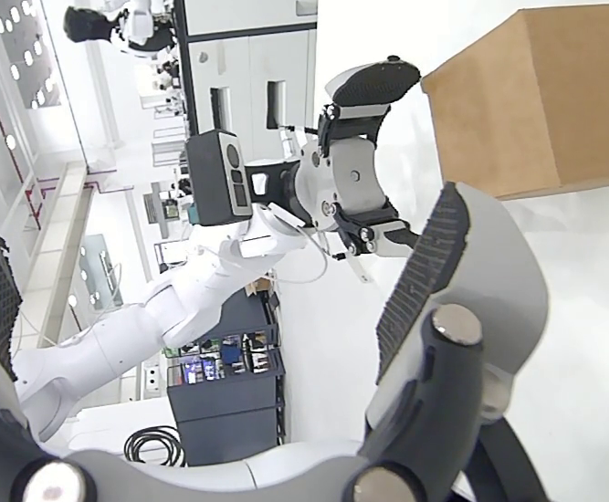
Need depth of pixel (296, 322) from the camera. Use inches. 148.3 in
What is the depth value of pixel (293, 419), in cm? 434.9 cm
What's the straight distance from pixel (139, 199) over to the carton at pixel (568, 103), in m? 6.012 m
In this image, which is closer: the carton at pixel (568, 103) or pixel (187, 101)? The carton at pixel (568, 103)
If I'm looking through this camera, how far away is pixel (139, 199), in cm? 569.5 cm
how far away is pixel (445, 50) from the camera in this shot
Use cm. 38.4 cm
